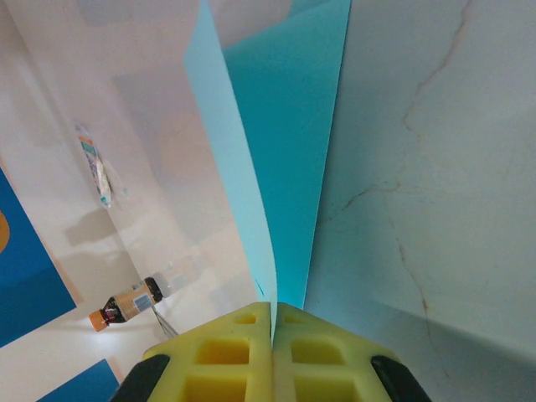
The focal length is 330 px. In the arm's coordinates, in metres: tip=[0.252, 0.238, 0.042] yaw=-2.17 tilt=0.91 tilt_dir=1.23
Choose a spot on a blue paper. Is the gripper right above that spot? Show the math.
Blue paper: at (286, 67)
Going straight down, the gripper lands at: (346, 264)
Gap right in the picture ≈ -0.023 m
Gap up in the picture ≈ 0.060 m
Picture right, in the arm's axes = (cos(yaw), sin(yaw)) = (cos(-2.17), sin(-2.17)) = (-0.564, -0.826)
Picture up, in the arm's axes = (-sin(yaw), cos(yaw)) = (0.826, -0.564)
Move = gap right * picture right + gap up * picture up = -0.023 * (-0.564, -0.826) + 0.060 * (0.826, -0.564) = (0.063, -0.015) m
Target = tip + move = (0.252, 0.238) + (0.063, -0.015) = (0.315, 0.223) m
Distance to move = sqrt(0.063^2 + (-0.015)^2) = 0.065 m
Lined up (within 0.02 m)? 0.065 >= 0.02, so no
